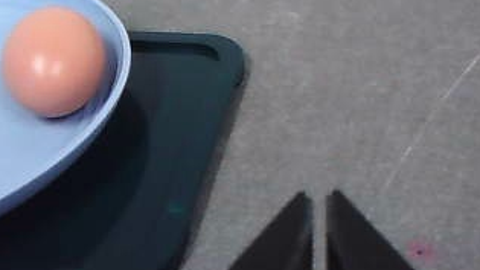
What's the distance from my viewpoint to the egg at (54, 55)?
294 mm

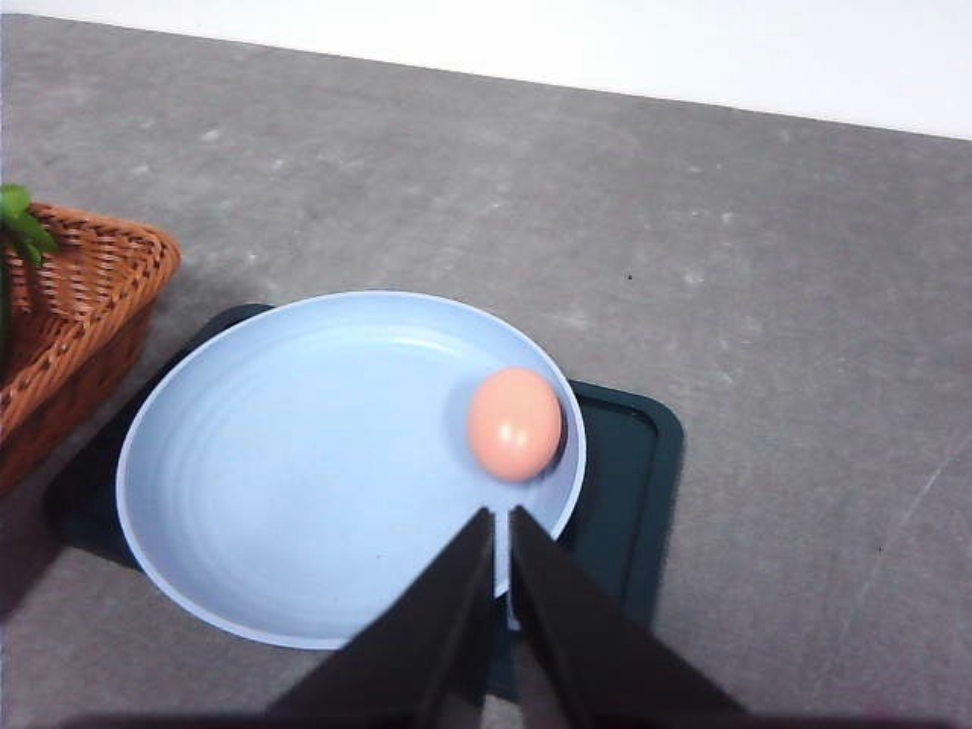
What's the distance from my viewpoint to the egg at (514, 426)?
293 mm

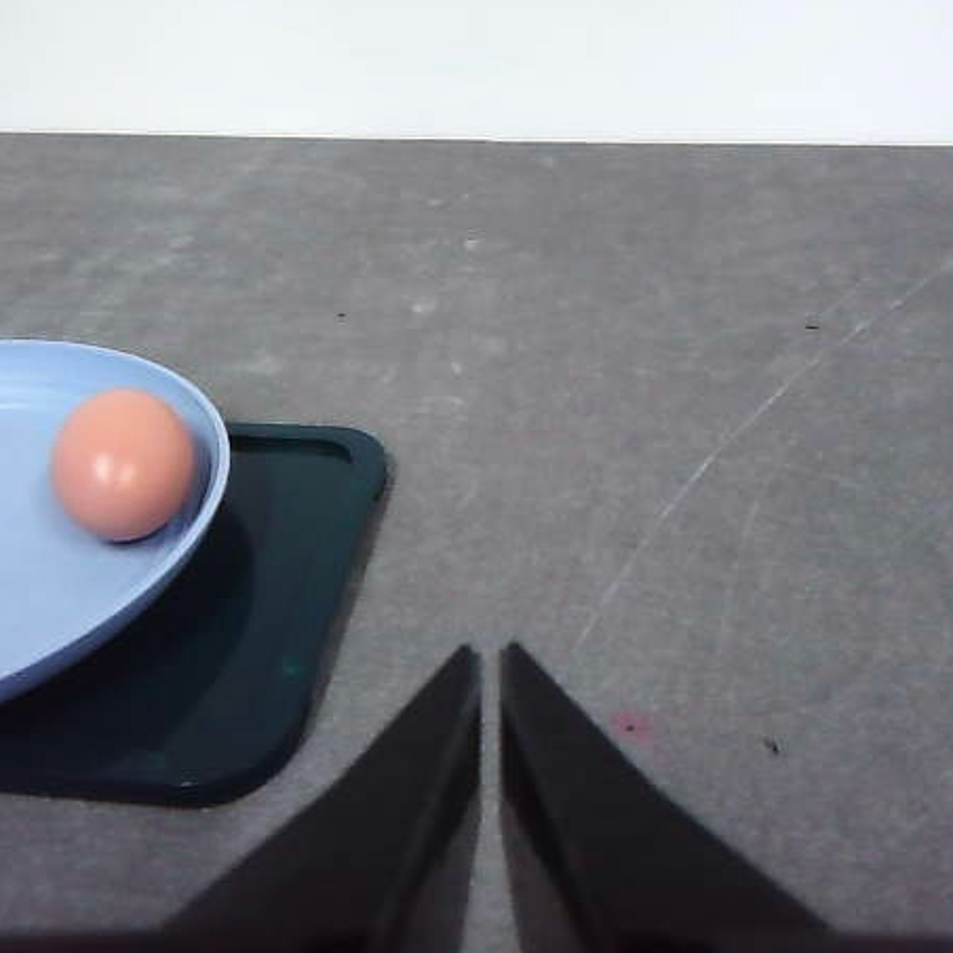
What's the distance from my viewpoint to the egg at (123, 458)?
293 mm

